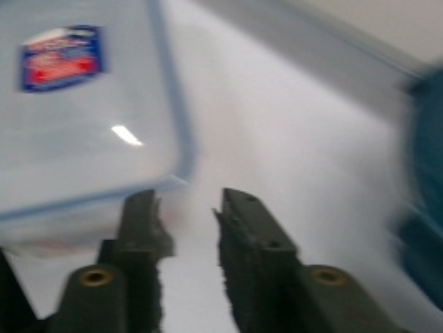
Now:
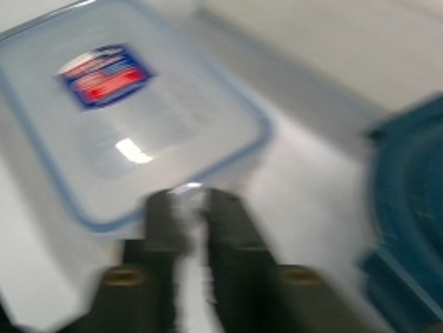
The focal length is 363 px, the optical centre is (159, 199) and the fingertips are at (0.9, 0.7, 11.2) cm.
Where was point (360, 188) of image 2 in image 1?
[394, 148]
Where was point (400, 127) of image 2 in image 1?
[441, 79]
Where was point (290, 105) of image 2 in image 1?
[304, 59]
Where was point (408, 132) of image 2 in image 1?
out of view
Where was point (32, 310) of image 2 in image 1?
[41, 291]
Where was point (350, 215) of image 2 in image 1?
[381, 175]
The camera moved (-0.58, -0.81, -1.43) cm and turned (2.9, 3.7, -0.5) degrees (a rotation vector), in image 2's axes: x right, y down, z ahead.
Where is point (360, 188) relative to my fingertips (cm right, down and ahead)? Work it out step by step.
Match in image 1: (394, 148)
Lens distortion: small, but the parallax is too slight for a reliable depth
Depth by eye ≈ 25.1 cm
Right of the camera = (x - centre x) · depth / focal length = (360 - 159) · 25.1 / 363 = 13.9 cm
Down from the camera = (y - centre y) · depth / focal length = (188 - 199) · 25.1 / 363 = -0.8 cm
Offset = (right, down, depth) - fingertips = (13.9, -0.8, 25.1) - (0.9, 0.7, 11.2) = (13.0, -1.5, 13.9) cm
If I closed now, would that point be between the fingertips? no
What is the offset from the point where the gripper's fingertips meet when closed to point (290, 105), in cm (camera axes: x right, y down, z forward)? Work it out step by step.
Match in image 1: (304, 59)
Lens distortion: too large to triangulate
Depth by eye ≈ 29.6 cm
Right of the camera = (x - centre x) · depth / focal length = (290 - 159) · 29.6 / 363 = 10.7 cm
Down from the camera = (y - centre y) · depth / focal length = (105 - 199) · 29.6 / 363 = -7.7 cm
Offset = (right, down, depth) - fingertips = (10.7, -7.7, 29.6) - (0.9, 0.7, 11.2) = (9.8, -8.4, 18.4) cm
If I closed now, would that point be between the fingertips? no
